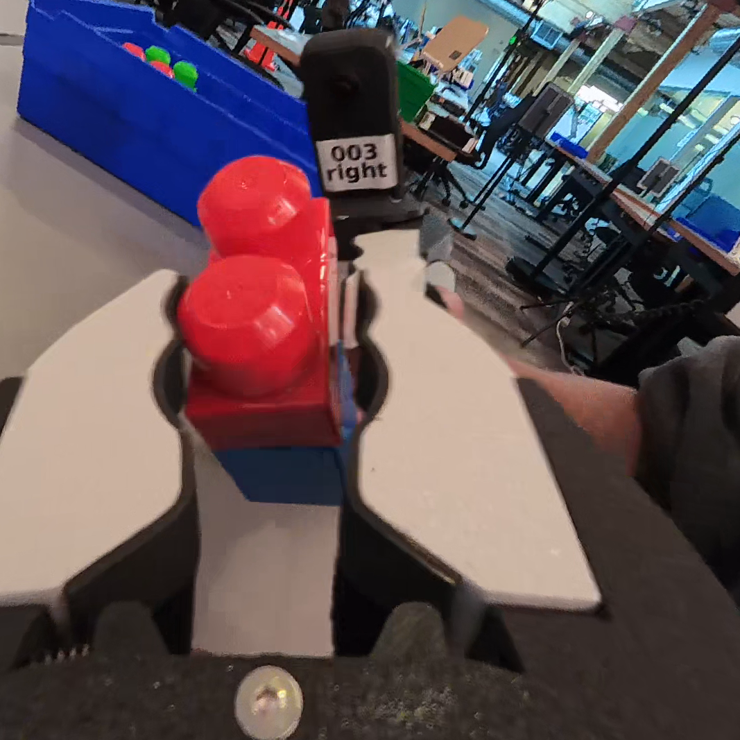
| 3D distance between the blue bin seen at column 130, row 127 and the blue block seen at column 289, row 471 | 39.8cm |
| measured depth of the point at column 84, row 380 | 8.6cm |
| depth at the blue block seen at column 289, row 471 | 14.2cm |
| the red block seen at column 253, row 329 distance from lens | 10.4cm |
